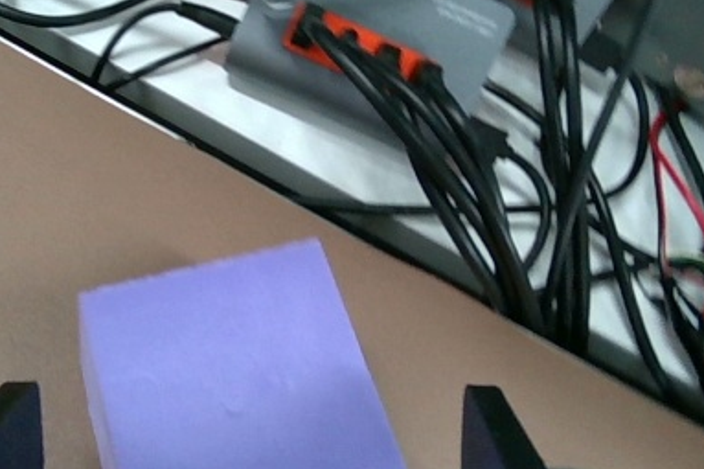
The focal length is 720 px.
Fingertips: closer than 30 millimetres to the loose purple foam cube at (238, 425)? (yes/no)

yes

